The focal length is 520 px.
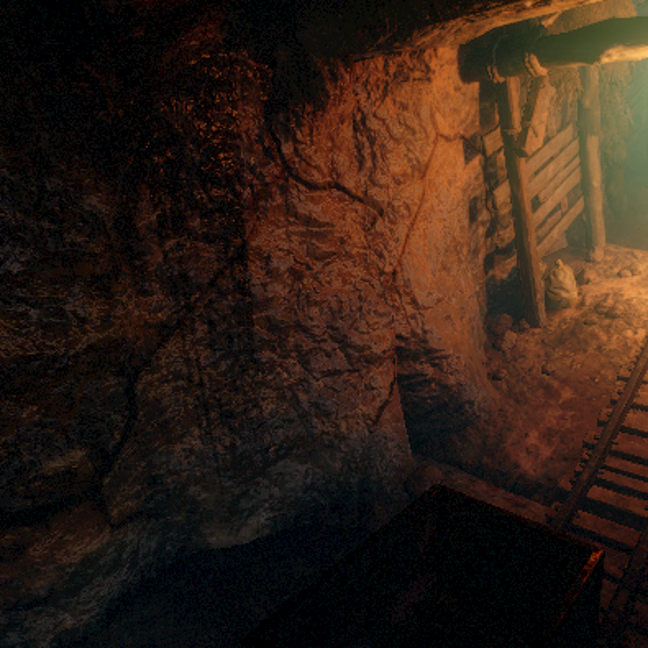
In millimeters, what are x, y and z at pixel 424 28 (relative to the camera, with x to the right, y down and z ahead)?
(745, -2170, 3809)

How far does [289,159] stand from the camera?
178 inches

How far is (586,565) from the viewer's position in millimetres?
2435

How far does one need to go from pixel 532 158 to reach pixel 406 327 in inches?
132

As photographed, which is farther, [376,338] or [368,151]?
[376,338]

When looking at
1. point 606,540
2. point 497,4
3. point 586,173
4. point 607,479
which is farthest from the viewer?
point 586,173

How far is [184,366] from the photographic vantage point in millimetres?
4440

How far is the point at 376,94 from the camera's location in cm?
503

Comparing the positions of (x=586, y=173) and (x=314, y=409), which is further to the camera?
(x=586, y=173)

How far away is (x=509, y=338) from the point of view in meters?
7.56

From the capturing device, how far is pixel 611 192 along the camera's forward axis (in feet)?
30.6

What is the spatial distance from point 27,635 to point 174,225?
3233 mm

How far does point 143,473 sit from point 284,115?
318cm

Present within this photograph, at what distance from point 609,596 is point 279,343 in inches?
138

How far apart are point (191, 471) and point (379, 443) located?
1919mm

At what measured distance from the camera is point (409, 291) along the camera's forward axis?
578cm

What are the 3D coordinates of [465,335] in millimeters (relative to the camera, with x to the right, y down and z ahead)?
(1883, 154, 6787)

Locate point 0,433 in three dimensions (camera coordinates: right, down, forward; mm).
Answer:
(-1937, 669, 3434)

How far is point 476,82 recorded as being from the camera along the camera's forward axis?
20.5 feet

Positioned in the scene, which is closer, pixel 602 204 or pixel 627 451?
pixel 627 451

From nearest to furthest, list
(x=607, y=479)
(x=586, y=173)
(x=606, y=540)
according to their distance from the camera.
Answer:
(x=606, y=540) → (x=607, y=479) → (x=586, y=173)

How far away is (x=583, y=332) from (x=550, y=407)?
5.10 feet

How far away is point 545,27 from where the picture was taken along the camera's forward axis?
5.89 meters
